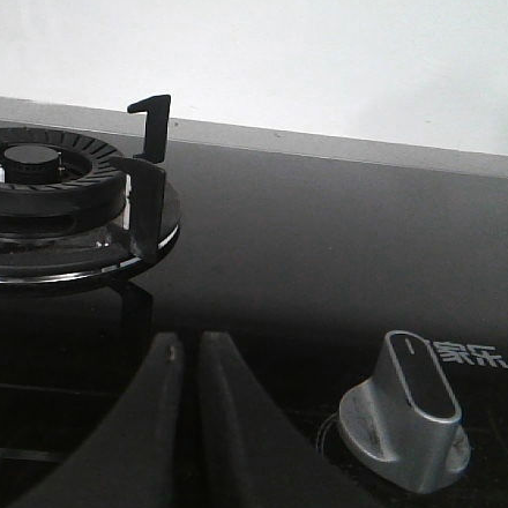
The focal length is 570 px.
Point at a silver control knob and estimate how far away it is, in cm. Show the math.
Pixel: (406, 415)
Opposite edges: (375, 474), (445, 374)
Span in the image = sqrt((445 - 375)^2 + (474 - 374)^2) = 122 px
Actual span: about 4.0 cm
Distance = focal length * actual span / span in the image = 570 * 4.0 / 122 = 18.7 cm
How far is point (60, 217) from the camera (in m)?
0.294
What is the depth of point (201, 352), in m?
0.103
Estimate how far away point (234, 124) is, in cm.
58.6
